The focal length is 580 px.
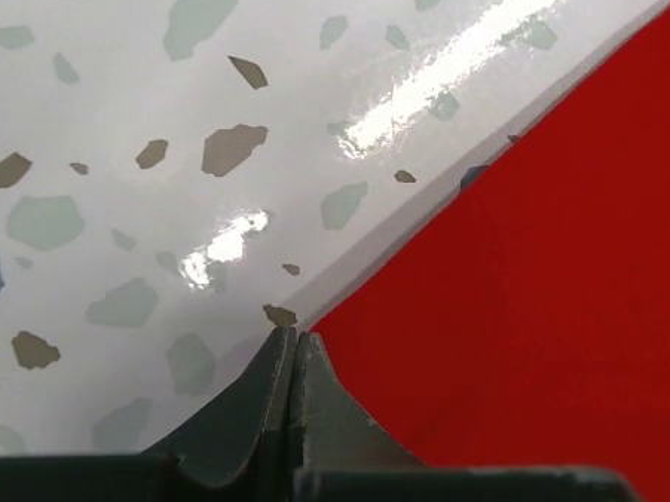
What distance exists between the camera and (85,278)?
0.166m

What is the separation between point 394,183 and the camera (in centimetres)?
16.9

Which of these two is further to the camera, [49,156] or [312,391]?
[49,156]

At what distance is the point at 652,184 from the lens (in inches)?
6.77

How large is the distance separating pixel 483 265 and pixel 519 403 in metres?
0.044

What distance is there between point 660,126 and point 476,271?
0.069 meters

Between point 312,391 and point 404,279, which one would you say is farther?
point 404,279

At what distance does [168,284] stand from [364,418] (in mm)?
95

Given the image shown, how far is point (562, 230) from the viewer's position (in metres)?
0.172

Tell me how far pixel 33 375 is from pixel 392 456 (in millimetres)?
133

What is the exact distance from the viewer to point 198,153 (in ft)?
0.541

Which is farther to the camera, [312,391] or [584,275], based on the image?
[584,275]

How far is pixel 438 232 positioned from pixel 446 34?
0.057 m

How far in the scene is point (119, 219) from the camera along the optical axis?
0.542 feet

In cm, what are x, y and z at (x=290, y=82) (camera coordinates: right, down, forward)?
(-1.3, -4.8, 16.5)

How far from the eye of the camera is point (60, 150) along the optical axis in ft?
0.533

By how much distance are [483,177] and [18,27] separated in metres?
0.139

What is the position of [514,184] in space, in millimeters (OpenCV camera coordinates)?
(53, -19, 170)

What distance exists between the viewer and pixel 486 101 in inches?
6.62

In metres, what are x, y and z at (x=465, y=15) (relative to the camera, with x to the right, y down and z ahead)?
(0.038, -0.068, 0.166)

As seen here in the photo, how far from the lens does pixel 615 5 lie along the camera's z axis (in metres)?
0.168
